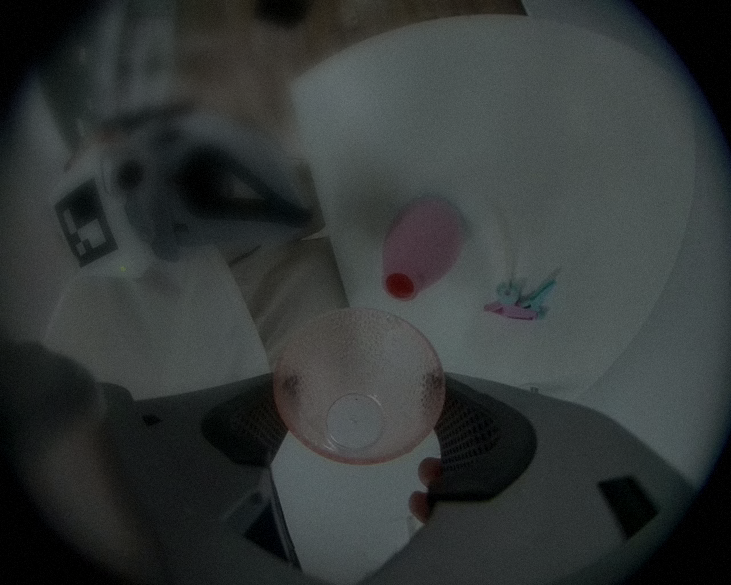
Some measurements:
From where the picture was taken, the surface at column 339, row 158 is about 9.0 inches away.
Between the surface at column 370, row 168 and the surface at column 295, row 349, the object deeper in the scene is the surface at column 370, row 168.
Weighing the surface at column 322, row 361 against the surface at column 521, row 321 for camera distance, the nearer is the surface at column 322, row 361.
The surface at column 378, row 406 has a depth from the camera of 3.1 inches.
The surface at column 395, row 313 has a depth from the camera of 14.0 inches.
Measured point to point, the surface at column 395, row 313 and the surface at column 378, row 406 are 11.1 inches apart.
